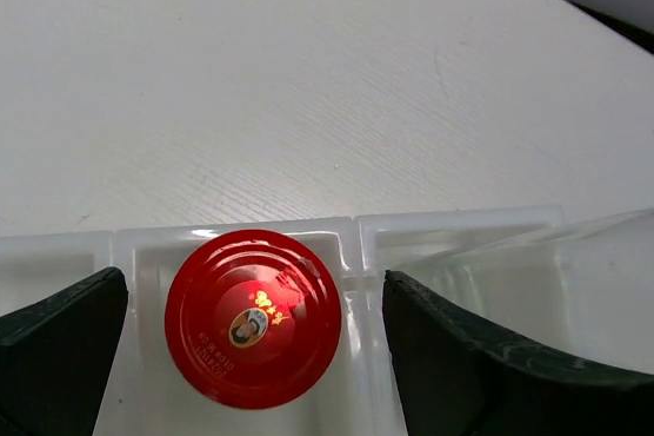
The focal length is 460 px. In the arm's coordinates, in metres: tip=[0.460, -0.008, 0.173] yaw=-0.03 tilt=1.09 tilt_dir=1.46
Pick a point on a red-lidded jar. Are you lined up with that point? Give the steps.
Red-lidded jar: at (252, 336)
Going straight down, the gripper lands at: (246, 285)
Offset right in the image ≈ 0.003 m
Offset up in the image ≈ -0.018 m
Image right, in the arm's axes = (cos(yaw), sin(yaw)) = (cos(-0.03), sin(-0.03)) = (1.000, -0.030)
Image up, in the arm's axes = (-sin(yaw), cos(yaw)) = (0.030, 1.000)
Move = offset right * image right + offset up * image up = 0.003 * (1.000, -0.030) + (-0.018) * (0.030, 1.000) = (0.002, -0.018) m
Goal = tip + move = (0.460, -0.008) + (0.002, -0.018) = (0.462, -0.026) m
Distance to move = sqrt(0.002^2 + (-0.018)^2) = 0.018 m
Lined up (within 0.02 m)? 0.018 < 0.02, so yes
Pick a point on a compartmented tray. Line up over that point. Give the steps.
Compartmented tray: at (20, 261)
Going straight down, the gripper lands at: (246, 285)
Offset right in the image ≈ -0.111 m
Offset up in the image ≈ 0.018 m
Image right, in the arm's axes = (cos(yaw), sin(yaw)) = (cos(-0.03), sin(-0.03)) = (1.000, -0.030)
Image up, in the arm's axes = (-sin(yaw), cos(yaw)) = (0.030, 1.000)
Move = offset right * image right + offset up * image up = -0.111 * (1.000, -0.030) + 0.018 * (0.030, 1.000) = (-0.110, 0.021) m
Goal = tip + move = (0.460, -0.008) + (-0.110, 0.021) = (0.350, 0.013) m
Distance to move = sqrt((-0.110)^2 + 0.021^2) = 0.112 m
Already lined up (within 0.02 m)? 0.112 >= 0.02, so no
